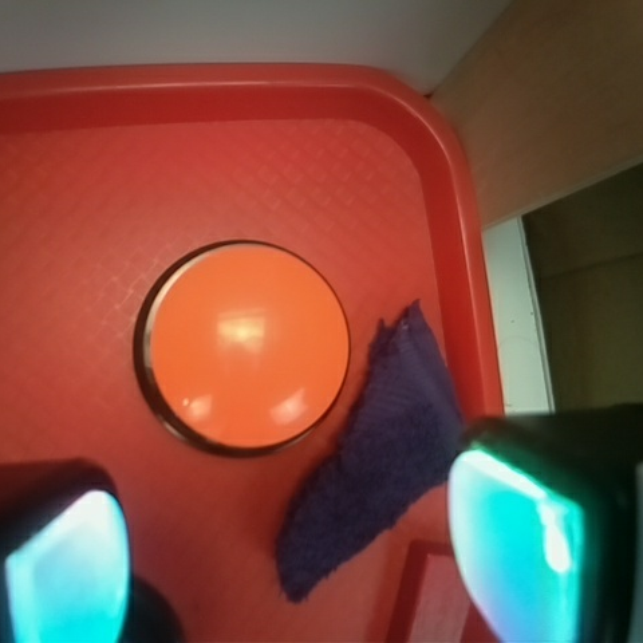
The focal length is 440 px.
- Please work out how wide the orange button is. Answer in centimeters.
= 7.8
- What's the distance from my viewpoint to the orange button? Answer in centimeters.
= 15.8
